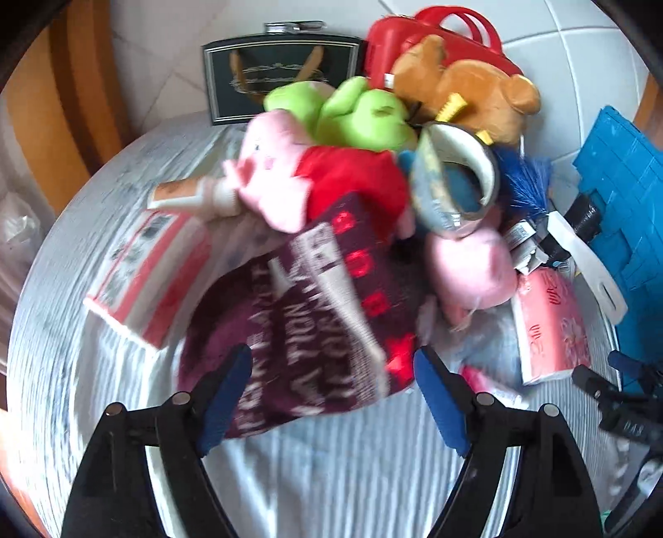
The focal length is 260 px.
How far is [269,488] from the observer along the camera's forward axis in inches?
5.41

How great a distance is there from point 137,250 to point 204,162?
0.711 ft

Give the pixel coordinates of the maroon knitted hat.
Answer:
(307, 331)

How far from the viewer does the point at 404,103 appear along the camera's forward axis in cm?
23.7

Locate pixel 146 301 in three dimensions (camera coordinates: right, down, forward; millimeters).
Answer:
(-142, 17, 158)

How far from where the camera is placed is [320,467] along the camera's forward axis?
152 millimetres

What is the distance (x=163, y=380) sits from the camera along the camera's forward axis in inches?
6.65

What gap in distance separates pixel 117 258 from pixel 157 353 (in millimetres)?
93

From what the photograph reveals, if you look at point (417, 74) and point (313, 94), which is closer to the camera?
point (417, 74)

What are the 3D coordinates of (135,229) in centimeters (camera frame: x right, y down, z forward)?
(-18.9, -4.9, 19.0)

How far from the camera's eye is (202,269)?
227mm

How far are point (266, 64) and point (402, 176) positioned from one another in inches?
13.35

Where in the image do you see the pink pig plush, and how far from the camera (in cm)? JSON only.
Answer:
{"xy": [286, 174], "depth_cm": 20.8}

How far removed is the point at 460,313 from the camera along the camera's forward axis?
21.3cm

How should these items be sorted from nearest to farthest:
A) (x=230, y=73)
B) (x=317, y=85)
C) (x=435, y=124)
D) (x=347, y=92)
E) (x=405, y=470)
(x=405, y=470)
(x=435, y=124)
(x=347, y=92)
(x=317, y=85)
(x=230, y=73)

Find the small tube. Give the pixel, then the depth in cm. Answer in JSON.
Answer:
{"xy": [187, 195], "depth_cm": 22.4}

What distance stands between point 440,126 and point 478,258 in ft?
0.407

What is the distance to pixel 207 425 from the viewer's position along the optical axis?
0.063m

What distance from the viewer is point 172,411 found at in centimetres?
6.0

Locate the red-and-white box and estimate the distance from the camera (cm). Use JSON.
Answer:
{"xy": [145, 277], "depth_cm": 16.2}

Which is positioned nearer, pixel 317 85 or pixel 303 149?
pixel 303 149
